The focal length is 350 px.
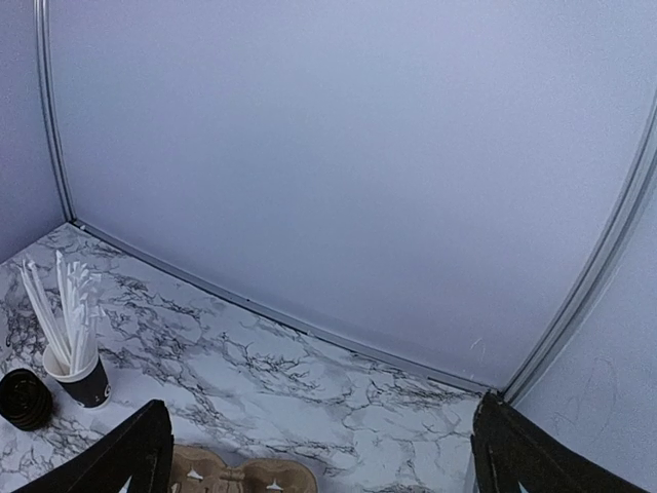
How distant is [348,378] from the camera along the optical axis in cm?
55.8

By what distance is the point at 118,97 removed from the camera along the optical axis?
602 millimetres

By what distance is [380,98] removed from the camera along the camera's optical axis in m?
0.425

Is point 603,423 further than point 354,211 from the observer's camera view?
No

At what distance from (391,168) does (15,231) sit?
96.8 cm

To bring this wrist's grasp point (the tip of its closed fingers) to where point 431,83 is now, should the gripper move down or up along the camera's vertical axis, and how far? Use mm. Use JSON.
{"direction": "up", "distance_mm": 248}

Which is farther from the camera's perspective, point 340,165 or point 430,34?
point 340,165

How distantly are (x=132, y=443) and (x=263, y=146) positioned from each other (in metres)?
0.501

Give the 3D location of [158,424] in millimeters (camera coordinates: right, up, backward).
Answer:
(-46, -51, -84)

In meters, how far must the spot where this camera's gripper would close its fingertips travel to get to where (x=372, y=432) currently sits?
0.451

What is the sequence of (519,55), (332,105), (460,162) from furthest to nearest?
(332,105), (460,162), (519,55)

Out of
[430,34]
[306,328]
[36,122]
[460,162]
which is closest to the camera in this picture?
[430,34]

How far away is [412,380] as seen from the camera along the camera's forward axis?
1.844ft

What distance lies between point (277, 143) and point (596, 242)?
485 millimetres

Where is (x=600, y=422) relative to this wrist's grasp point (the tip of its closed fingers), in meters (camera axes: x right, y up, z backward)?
(0.308, -0.145, -0.177)

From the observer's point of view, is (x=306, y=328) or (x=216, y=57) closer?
(x=216, y=57)

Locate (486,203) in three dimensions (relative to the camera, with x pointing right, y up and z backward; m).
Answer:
(0.219, 0.053, -0.431)

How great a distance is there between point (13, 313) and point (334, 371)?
2.215 feet

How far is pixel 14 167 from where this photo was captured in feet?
2.211

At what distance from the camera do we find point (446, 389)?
1.796 feet

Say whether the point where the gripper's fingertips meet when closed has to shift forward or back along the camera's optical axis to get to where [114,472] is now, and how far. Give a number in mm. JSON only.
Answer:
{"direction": "back", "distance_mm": 34}

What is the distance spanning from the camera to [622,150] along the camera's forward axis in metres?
0.316

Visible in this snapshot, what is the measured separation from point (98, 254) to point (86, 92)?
385 millimetres

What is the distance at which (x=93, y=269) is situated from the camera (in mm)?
700

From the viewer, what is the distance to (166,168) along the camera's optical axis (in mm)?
635

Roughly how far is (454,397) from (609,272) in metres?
0.323

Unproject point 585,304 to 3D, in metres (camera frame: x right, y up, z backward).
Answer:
(0.377, -0.086, -0.400)
